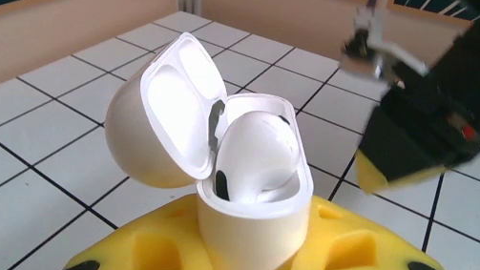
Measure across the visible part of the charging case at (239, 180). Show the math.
Physical size ≈ 4.3 cm
Opposite edges: (150, 61), (293, 253)
Size in the image = √((293 - 150)² + (253 - 61)²) = 239 px
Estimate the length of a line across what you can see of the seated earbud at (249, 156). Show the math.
Physical size ≈ 1.4 cm
Opposite edges: (218, 153), (298, 162)
Size in the image = √((298 - 218)² + (162 - 153)²) = 81 px
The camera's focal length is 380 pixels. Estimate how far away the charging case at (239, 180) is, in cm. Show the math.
Depth = focal length × physical size / size in the image = 380 × 4.3 / 239 = 6.8 cm
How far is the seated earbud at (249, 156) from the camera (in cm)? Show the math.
Depth = focal length × physical size / size in the image = 380 × 1.4 / 81 = 6.6 cm
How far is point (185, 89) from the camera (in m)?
0.077
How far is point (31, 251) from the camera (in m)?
0.341
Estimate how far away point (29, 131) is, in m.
0.482
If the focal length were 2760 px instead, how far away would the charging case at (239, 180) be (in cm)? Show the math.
Depth = focal length × physical size / size in the image = 2760 × 4.3 / 239 = 49.7 cm
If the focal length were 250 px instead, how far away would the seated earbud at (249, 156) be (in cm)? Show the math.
Depth = focal length × physical size / size in the image = 250 × 1.4 / 81 = 4.3 cm
